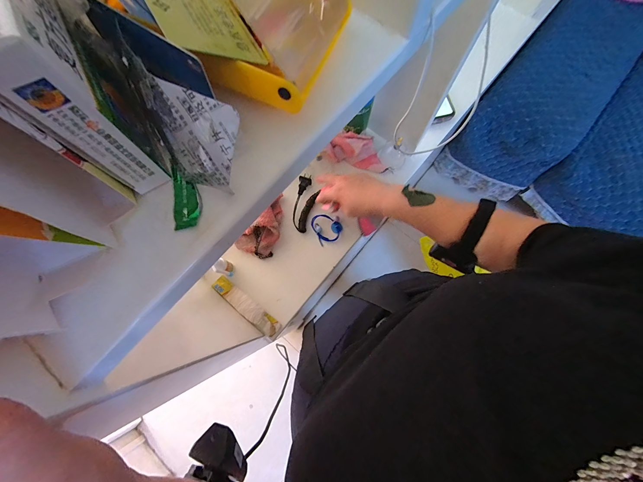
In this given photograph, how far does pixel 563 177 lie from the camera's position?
3.603 ft

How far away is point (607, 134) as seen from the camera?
42.73 inches

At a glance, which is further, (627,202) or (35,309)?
(627,202)

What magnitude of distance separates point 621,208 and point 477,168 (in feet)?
1.727

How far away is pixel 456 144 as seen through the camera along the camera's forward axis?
1.274 metres

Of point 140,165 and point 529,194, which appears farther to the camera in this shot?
point 529,194

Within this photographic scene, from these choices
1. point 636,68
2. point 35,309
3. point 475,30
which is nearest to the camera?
point 35,309

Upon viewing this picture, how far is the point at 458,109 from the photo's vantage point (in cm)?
101.4

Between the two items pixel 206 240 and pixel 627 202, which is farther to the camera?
pixel 627 202

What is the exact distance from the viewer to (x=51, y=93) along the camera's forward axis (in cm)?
9.6

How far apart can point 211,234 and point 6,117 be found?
8.5cm

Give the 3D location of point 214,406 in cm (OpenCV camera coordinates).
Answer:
(-48.2, 74.4, 122.1)

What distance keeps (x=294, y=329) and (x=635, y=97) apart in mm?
1760

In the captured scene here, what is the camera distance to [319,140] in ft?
0.598

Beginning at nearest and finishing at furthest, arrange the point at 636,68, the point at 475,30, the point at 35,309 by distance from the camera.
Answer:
the point at 35,309
the point at 475,30
the point at 636,68

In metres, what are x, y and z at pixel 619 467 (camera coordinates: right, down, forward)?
(0.119, 0.090, 0.109)

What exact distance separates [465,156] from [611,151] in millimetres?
511

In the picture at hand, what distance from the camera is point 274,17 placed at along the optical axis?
146mm

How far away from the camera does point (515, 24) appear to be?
736 millimetres

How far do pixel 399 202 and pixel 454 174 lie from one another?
47.82 inches

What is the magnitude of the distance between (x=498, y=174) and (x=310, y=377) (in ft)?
4.358

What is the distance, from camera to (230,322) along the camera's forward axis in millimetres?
534

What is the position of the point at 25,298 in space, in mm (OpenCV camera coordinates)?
(-139, 27, 127)
